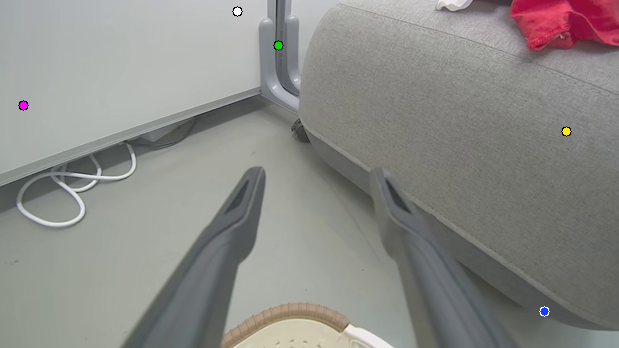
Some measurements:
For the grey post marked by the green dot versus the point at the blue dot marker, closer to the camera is the point at the blue dot marker.
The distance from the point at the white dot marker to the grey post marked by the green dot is 15.2 centimetres.
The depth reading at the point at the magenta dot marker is 41.5 centimetres.
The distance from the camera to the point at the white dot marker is 56.5 centimetres.
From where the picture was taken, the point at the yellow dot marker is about 23.3 centimetres away.
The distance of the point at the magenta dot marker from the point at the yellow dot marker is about 69.5 centimetres.
